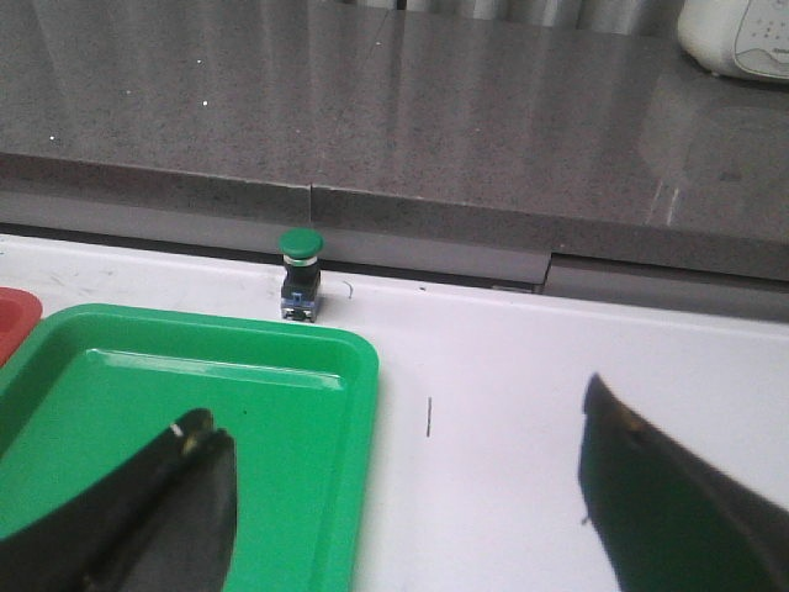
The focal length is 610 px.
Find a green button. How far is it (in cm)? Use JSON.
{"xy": [300, 243], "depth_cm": 50.3}
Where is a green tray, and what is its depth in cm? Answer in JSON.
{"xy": [102, 375], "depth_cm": 46.5}
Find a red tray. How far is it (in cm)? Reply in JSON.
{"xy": [20, 307], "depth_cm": 47.6}
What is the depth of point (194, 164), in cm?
55.2
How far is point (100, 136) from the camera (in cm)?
58.0
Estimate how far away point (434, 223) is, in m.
0.548
